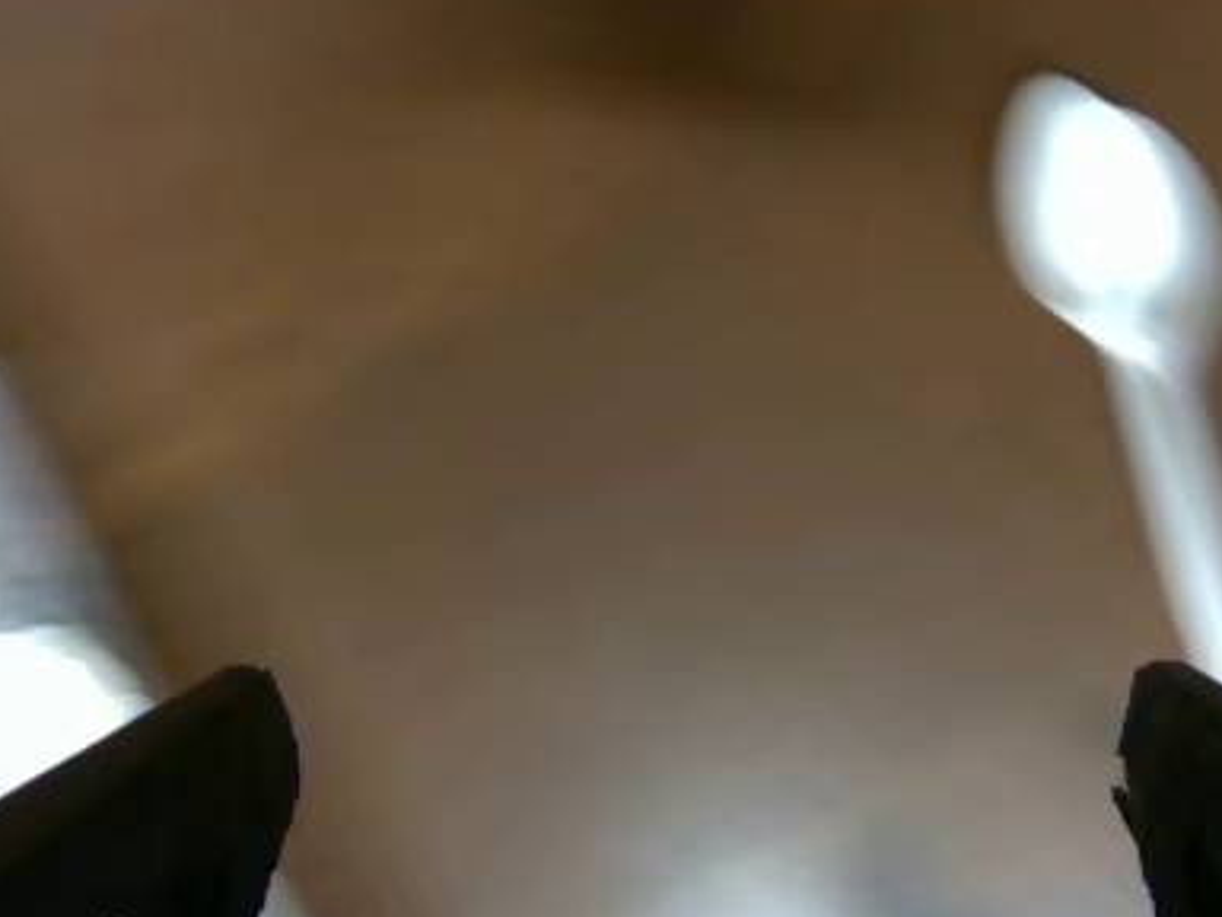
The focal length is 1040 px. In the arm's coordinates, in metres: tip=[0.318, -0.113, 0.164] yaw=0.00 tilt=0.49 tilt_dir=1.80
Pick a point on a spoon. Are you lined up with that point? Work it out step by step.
Spoon: pixel (1102, 192)
Where the gripper would land: (772, 540)
Offset right in the image ≈ 0.083 m
Offset up in the image ≈ 0.088 m
Image right, in the arm's axes = (cos(yaw), sin(yaw)) = (cos(0.00), sin(0.00)) = (1.000, 0.000)
Image up, in the arm's axes = (-sin(yaw), cos(yaw)) = (0.000, 1.000)
Move = offset right × image right + offset up × image up = 0.083 × (1.000, 0.000) + 0.088 × (0.000, 1.000) = (0.083, 0.088) m
New position = tip + move = (0.318, -0.113) + (0.083, 0.088) = (0.401, -0.025) m
Length of the move = √(0.083² + 0.088²) = 0.121 m
Lined up (within 0.02 m)? 0.121 ≥ 0.02, so no
